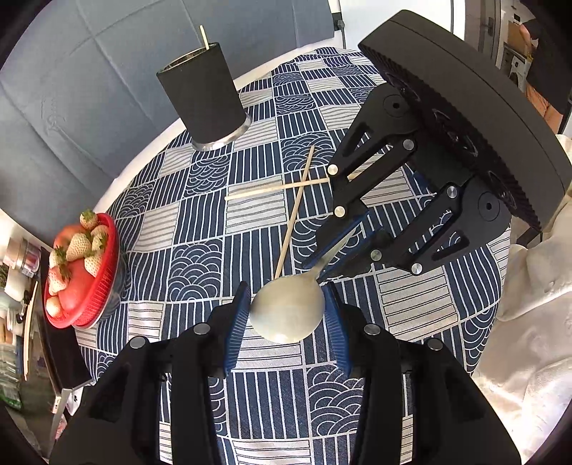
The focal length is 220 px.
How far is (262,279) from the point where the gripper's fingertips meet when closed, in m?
0.085

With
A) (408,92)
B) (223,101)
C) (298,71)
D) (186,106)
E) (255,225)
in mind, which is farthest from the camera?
(298,71)

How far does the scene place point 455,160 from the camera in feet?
0.297

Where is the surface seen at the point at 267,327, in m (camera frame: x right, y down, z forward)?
(-0.009, 0.050, 0.108)

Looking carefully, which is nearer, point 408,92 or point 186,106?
point 408,92

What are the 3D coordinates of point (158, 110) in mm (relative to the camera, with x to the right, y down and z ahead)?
(-286, -274, 378)

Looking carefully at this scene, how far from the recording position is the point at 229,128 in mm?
322

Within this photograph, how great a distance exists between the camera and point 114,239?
0.208 metres

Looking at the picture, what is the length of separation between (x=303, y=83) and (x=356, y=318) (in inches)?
18.85

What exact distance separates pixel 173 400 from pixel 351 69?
626 millimetres

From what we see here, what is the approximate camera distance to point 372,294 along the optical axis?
0.599ft

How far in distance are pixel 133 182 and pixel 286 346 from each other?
0.400 metres

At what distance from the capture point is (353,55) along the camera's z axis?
18.71 inches

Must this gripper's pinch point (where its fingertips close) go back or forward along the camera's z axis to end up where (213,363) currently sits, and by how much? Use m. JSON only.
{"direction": "back", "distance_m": 0.066}

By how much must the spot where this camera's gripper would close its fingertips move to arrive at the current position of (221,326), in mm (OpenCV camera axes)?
(-26, 3, -50)

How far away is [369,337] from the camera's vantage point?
72 millimetres

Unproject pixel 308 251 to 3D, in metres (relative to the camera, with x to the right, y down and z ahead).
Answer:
(0.023, 0.018, 0.216)

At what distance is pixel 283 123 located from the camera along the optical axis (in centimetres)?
33.0

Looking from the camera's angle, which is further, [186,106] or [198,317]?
[186,106]

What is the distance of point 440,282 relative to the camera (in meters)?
0.171

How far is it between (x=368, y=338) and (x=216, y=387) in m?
0.171

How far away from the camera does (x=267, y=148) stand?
305 mm

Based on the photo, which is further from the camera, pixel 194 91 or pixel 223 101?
pixel 223 101

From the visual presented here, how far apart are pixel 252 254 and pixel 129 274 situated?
0.600ft

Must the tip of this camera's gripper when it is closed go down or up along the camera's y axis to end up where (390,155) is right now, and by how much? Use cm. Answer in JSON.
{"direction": "up", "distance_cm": 8.1}

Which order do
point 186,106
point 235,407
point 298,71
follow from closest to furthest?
point 235,407 → point 186,106 → point 298,71

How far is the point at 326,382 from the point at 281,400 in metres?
0.043
